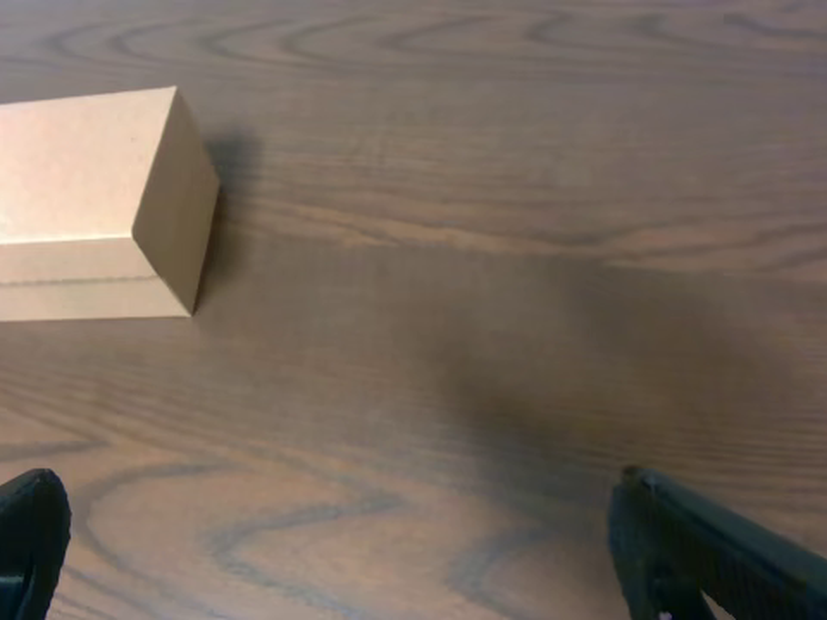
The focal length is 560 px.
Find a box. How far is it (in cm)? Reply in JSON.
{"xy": [40, 221], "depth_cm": 33.4}
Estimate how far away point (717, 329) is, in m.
0.344
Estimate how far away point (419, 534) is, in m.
0.311
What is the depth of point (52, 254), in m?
0.335
